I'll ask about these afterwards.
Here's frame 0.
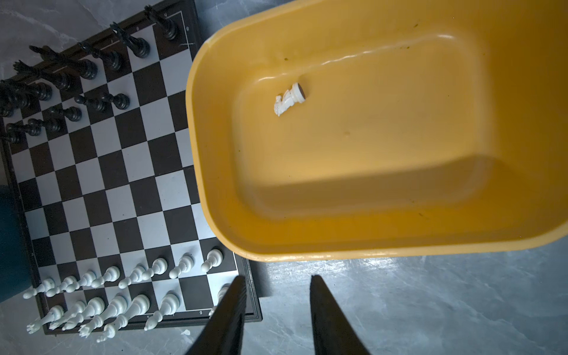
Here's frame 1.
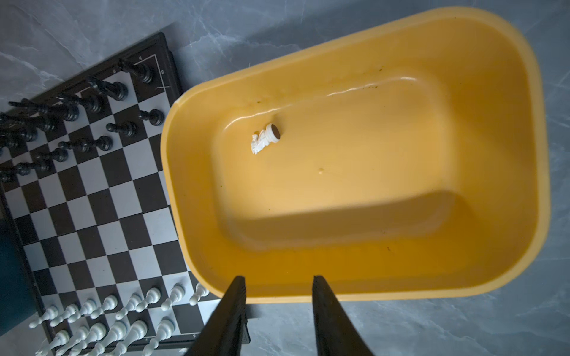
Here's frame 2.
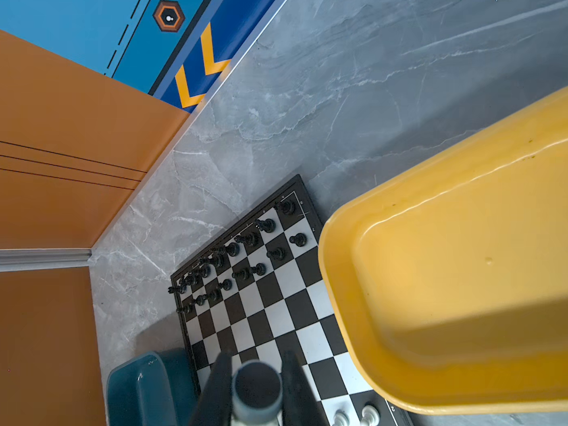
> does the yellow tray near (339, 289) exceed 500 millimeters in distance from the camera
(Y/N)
N
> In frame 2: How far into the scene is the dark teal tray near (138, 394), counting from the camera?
547 millimeters
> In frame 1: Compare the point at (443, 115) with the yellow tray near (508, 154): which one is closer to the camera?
the yellow tray near (508, 154)
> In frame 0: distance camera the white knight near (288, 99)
187 millimeters
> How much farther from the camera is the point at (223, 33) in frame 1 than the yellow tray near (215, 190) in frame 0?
38 millimeters
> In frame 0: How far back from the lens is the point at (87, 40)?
224 millimeters
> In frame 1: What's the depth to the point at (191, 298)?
200 millimeters
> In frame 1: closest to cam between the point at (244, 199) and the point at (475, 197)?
the point at (475, 197)
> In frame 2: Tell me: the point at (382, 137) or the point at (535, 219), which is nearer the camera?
the point at (535, 219)
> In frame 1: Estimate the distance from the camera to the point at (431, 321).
196 millimeters
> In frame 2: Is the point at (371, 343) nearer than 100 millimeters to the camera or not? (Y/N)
N
